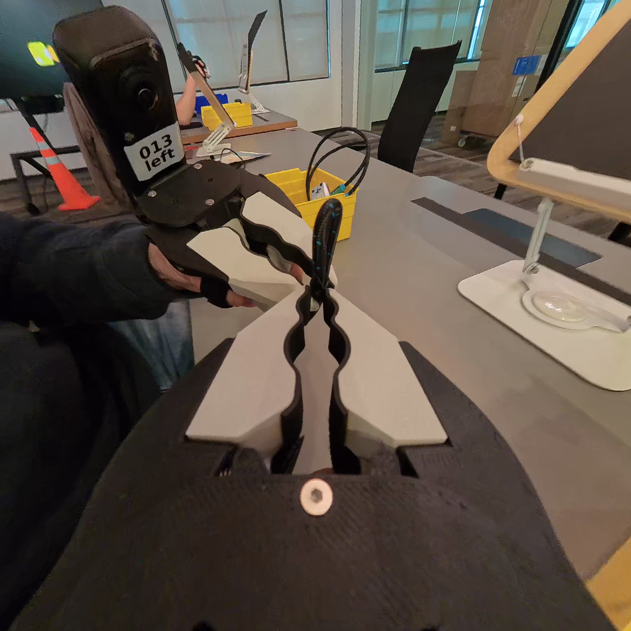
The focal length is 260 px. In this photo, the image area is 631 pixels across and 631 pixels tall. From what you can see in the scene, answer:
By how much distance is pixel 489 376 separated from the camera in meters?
0.311

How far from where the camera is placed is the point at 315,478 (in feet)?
0.173

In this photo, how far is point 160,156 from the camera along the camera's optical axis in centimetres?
17.9

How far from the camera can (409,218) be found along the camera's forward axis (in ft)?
2.052

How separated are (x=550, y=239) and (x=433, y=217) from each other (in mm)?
228

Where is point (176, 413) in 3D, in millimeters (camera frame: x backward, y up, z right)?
(-69, -25, -36)

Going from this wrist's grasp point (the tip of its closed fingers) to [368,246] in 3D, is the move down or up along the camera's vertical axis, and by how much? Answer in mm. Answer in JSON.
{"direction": "up", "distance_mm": 126}

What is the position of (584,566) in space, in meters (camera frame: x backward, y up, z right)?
(-0.193, -0.183, 0.196)

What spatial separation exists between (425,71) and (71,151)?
3508 mm

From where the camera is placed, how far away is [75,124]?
159.4 cm

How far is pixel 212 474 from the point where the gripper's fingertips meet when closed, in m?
0.110

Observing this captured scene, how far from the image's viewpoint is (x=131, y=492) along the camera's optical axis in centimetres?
5.3

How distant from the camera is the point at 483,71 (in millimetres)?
2939

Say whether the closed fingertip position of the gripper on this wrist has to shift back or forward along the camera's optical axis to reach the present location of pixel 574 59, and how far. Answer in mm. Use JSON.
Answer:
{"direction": "forward", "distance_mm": 165}

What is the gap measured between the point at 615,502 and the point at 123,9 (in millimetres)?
460

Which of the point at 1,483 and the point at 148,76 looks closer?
the point at 148,76

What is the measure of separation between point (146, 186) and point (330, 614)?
9.30 inches

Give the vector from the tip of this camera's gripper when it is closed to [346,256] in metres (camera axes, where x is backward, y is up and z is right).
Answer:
(-0.373, 0.103, 0.062)

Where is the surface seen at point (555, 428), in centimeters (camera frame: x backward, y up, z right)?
(-26.4, -11.3, 23.9)

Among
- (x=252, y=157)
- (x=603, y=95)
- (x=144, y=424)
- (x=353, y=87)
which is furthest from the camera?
(x=353, y=87)

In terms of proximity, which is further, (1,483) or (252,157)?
(252,157)

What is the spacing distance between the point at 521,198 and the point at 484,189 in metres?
0.316

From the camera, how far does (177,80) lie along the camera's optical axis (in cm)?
375.5

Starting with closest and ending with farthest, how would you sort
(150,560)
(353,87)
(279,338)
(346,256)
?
(150,560) < (279,338) < (346,256) < (353,87)

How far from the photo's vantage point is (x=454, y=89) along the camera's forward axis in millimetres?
3384

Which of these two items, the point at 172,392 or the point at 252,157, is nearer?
the point at 172,392

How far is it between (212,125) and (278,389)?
6.568 ft
